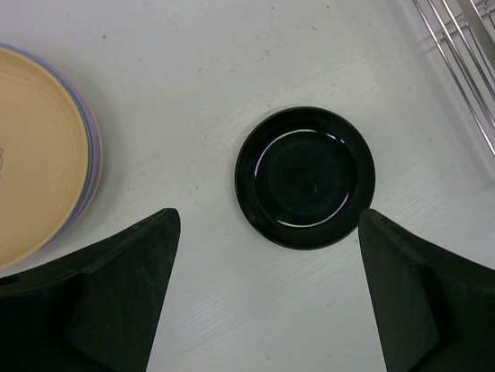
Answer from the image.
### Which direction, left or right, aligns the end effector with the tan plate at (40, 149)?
left

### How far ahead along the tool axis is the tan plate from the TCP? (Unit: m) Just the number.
0.134

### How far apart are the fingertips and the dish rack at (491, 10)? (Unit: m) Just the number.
0.423

